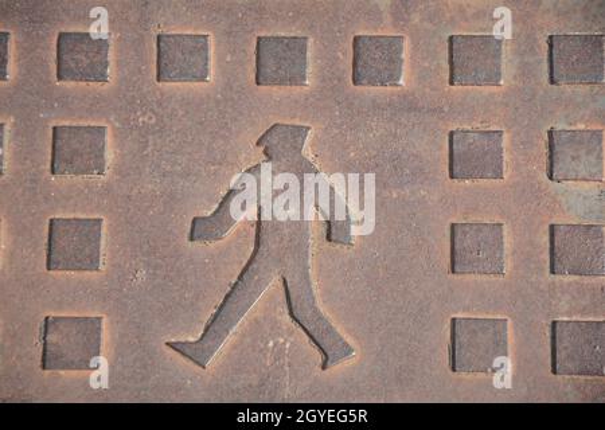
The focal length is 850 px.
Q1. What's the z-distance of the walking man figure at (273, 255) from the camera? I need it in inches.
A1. 16.2

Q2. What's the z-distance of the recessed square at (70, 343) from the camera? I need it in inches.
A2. 16.1

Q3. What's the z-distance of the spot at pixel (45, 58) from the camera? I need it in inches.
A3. 16.5

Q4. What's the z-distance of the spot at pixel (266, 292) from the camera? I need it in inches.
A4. 16.2

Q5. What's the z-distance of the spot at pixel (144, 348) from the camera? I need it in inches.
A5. 16.2

